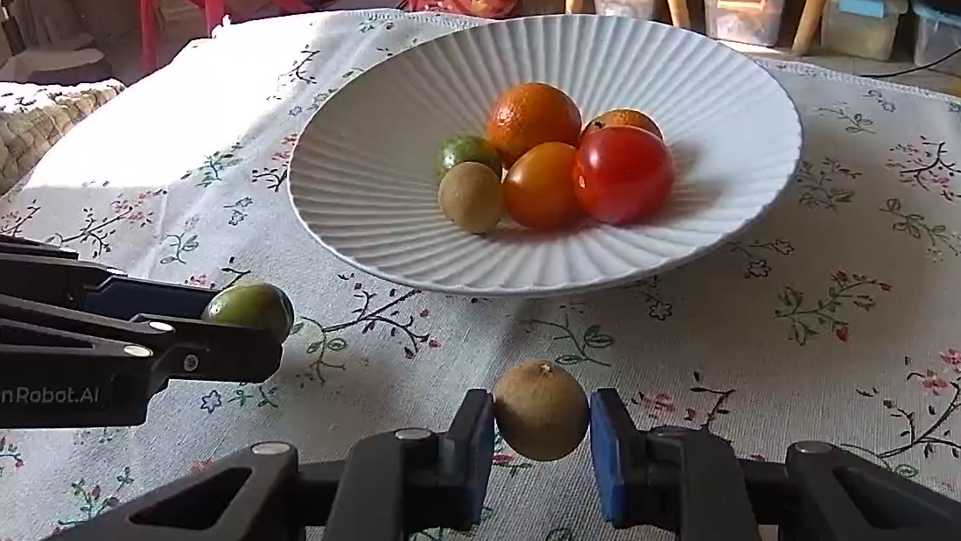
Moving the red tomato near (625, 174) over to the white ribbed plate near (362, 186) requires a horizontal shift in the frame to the left.
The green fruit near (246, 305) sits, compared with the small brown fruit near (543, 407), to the left in the photo.
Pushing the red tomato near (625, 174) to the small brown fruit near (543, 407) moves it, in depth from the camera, closer
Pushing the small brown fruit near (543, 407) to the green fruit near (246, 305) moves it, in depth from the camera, farther
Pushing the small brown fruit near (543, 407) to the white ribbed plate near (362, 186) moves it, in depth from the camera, farther
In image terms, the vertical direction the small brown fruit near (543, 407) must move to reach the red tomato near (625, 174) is up.
